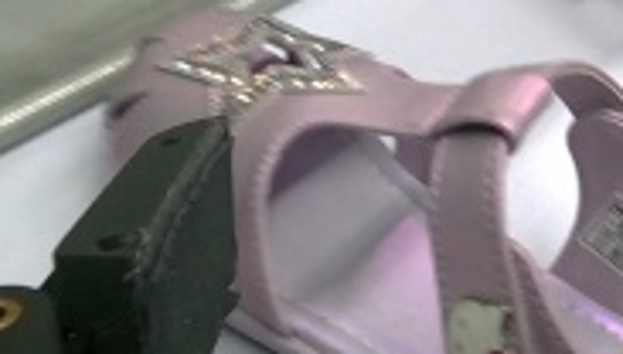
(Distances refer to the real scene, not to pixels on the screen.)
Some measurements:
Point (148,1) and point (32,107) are 2.5 inches apart.
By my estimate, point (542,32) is 10.5 inches from the camera.
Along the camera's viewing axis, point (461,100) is 5.2 inches out.
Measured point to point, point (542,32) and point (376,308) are 5.7 inches apart.
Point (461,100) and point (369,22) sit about 5.4 inches from each other.
